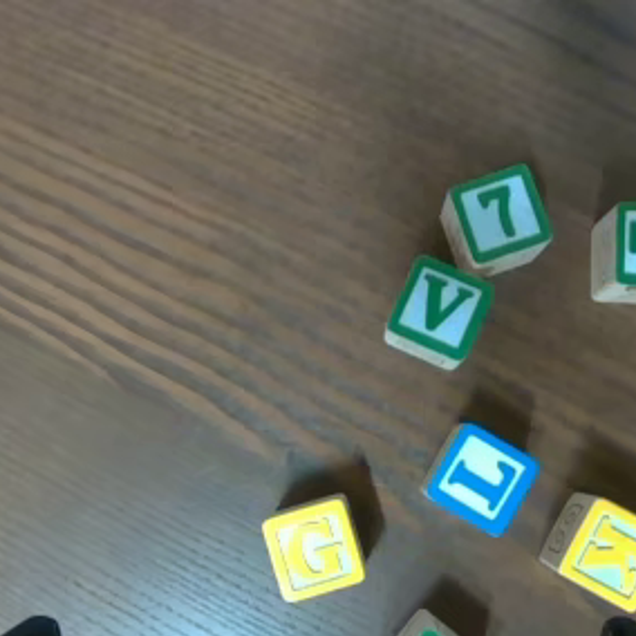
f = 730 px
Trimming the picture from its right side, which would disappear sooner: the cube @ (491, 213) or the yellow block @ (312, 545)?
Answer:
The cube.
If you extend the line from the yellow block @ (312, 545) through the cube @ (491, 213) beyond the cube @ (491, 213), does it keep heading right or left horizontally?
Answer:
Right.
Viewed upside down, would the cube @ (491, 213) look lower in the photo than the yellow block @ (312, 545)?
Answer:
Yes.
